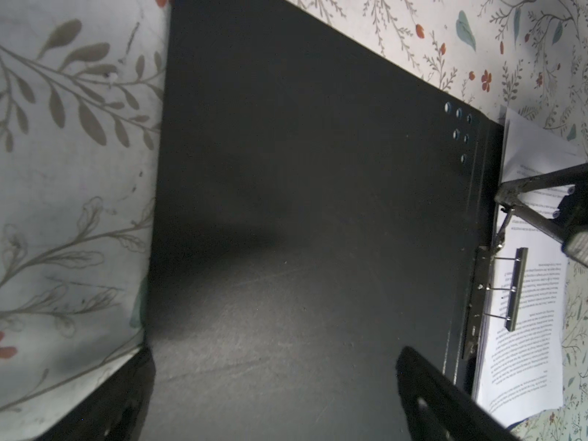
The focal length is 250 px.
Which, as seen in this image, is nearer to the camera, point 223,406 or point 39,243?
point 39,243

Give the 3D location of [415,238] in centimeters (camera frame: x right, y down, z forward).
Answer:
(8.7, 1.2, 18.8)

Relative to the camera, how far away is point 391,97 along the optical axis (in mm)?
164

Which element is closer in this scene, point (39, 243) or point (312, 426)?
point (39, 243)

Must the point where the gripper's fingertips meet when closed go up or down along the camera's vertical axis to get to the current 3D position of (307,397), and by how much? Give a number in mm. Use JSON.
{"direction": "down", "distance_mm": 47}

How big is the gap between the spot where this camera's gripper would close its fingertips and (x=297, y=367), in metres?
0.056

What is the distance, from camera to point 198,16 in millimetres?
100

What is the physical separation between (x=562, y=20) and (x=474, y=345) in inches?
13.26

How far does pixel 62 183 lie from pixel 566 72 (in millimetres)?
476

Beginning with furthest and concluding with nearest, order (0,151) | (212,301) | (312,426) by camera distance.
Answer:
(312,426), (212,301), (0,151)

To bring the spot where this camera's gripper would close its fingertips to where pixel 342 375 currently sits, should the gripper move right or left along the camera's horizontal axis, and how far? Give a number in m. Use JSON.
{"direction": "right", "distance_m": 0.038}

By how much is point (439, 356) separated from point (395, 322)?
0.236 feet

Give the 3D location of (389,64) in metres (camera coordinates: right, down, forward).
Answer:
(0.059, -0.091, 0.160)

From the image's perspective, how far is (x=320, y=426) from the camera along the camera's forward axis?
155 millimetres

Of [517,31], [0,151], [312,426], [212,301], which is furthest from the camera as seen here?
[517,31]

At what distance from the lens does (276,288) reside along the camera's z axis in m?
0.131

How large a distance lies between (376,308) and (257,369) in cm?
8.8

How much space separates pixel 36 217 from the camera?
78 mm

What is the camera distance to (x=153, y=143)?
0.095m

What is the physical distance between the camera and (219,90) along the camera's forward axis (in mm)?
107

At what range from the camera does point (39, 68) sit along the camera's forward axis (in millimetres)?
76

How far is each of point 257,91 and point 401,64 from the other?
10.7 cm

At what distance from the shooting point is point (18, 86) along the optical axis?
0.074 metres

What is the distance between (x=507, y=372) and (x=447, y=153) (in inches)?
9.89

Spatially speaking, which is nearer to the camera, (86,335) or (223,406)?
(86,335)

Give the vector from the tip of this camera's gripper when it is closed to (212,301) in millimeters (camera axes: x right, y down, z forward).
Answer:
(-30, -15, 19)

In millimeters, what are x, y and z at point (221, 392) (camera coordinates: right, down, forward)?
(-36, 79, 119)
